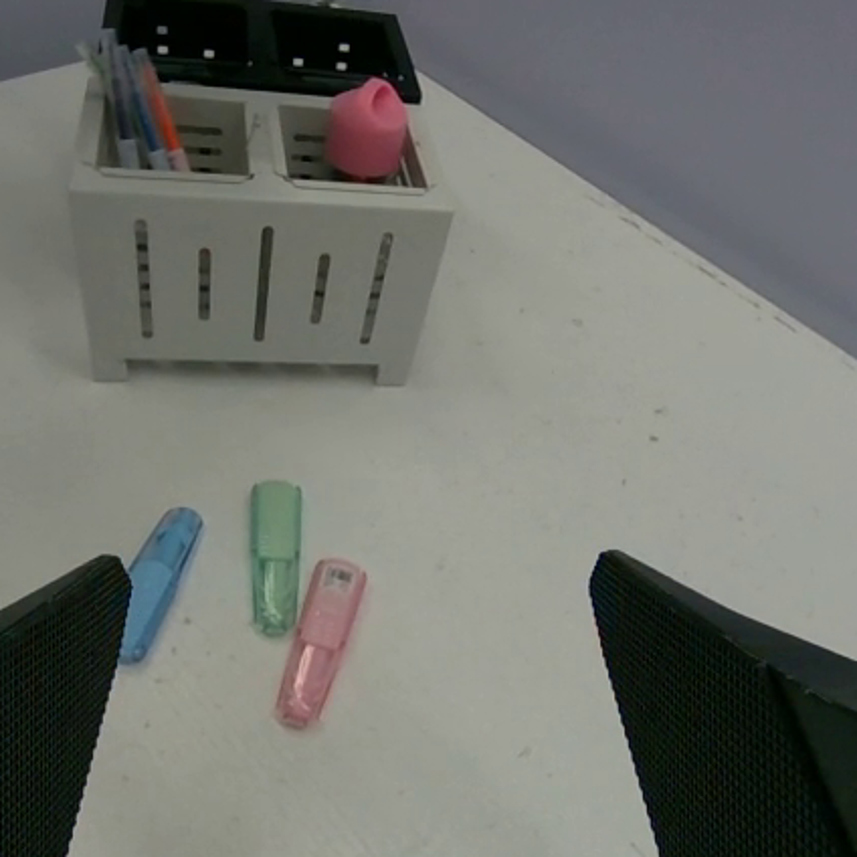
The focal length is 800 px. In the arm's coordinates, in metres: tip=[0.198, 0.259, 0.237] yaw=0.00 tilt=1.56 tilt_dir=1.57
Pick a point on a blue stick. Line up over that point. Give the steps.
Blue stick: pixel (162, 583)
Spot straight below the gripper: (284, 848)
Error right in the image ≈ -0.066 m
Error up in the image ≈ 0.111 m
Image right, in the arm's axes = (cos(yaw), sin(yaw)) = (cos(0.00), sin(0.00)) = (1.000, 0.000)
Image up, in the arm's axes = (-sin(yaw), cos(yaw)) = (0.000, 1.000)
Move = error right × image right + error up × image up = -0.066 × (1.000, 0.000) + 0.111 × (0.000, 1.000) = (-0.066, 0.111) m
Goal = tip + move = (0.198, 0.259) + (-0.066, 0.111) = (0.132, 0.370) m
Distance to move = √((-0.066)² + 0.111²) = 0.129 m
Lined up to begin with (within 0.02 m)? 0.129 ≥ 0.02, so no
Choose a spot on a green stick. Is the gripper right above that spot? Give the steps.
Green stick: pixel (273, 552)
Spot straight below the gripper: (284, 848)
Error right in the image ≈ -0.015 m
Error up in the image ≈ 0.133 m
Image right, in the arm's axes = (cos(yaw), sin(yaw)) = (cos(0.00), sin(0.00)) = (1.000, 0.000)
Image up, in the arm's axes = (-sin(yaw), cos(yaw)) = (0.000, 1.000)
Move = error right × image right + error up × image up = -0.015 × (1.000, 0.000) + 0.133 × (0.000, 1.000) = (-0.015, 0.133) m
Goal = tip + move = (0.198, 0.259) + (-0.015, 0.133) = (0.183, 0.392) m
Distance to move = √((-0.015)² + 0.133²) = 0.134 m
Lined up (within 0.02 m)? 0.134 ≥ 0.02, so no
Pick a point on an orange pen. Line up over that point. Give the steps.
Orange pen: pixel (164, 116)
Spot straight below the gripper: (284, 848)
Error right in the image ≈ -0.094 m
Error up in the image ≈ 0.325 m
Image right, in the arm's axes = (cos(yaw), sin(yaw)) = (cos(0.00), sin(0.00)) = (1.000, 0.000)
Image up, in the arm's axes = (-sin(yaw), cos(yaw)) = (0.000, 1.000)
Move = error right × image right + error up × image up = -0.094 × (1.000, 0.000) + 0.325 × (0.000, 1.000) = (-0.094, 0.325) m
Goal = tip + move = (0.198, 0.259) + (-0.094, 0.325) = (0.104, 0.584) m
Distance to move = √((-0.094)² + 0.325²) = 0.338 m
Lined up to begin with (within 0.02 m)? 0.338 ≥ 0.02, so no
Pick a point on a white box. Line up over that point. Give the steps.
White box: pixel (259, 227)
Spot straight below the gripper: (284, 848)
Error right in the image ≈ -0.037 m
Error up in the image ≈ 0.257 m
Image right, in the arm's axes = (cos(yaw), sin(yaw)) = (cos(0.00), sin(0.00)) = (1.000, 0.000)
Image up, in the arm's axes = (-sin(yaw), cos(yaw)) = (0.000, 1.000)
Move = error right × image right + error up × image up = -0.037 × (1.000, 0.000) + 0.257 × (0.000, 1.000) = (-0.037, 0.257) m
Goal = tip + move = (0.198, 0.259) + (-0.037, 0.257) = (0.161, 0.516) m
Distance to move = √((-0.037)² + 0.257²) = 0.260 m
Lined up to begin with (within 0.02 m)? 0.260 ≥ 0.02, so no
